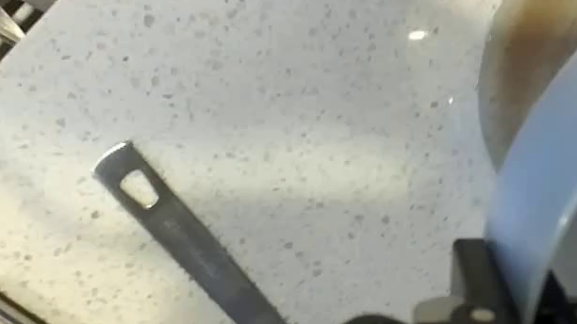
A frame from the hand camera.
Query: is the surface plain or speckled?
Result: it's speckled, with lots of little grey flecks.
Query: What is the distance between the camera and the spot near x=202, y=251? A rough figure will do. Use a full sentence.
Result: From where the picture was taken, the spot near x=202, y=251 is about 331 millimeters away.
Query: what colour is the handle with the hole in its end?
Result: it's a silvery grey.
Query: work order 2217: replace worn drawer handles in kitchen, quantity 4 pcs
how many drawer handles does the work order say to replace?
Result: it says to replace 4 pcs.
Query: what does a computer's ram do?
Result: it temporarily holds the data and programs the computer is using so the processor can get to them quickly.
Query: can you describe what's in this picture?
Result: a speckled, pale countertop fills most of the view, with a metal utensil handle lying on it near the bottom left. on the right there's a pale blue curved object with some black parts next to it, and a brownish rounded shape sits behind it at the top right.
Query: I need to know if the spot at x=320, y=185 is closer than 200 millimeters to the camera. Reply YES or NO.
Result: NO
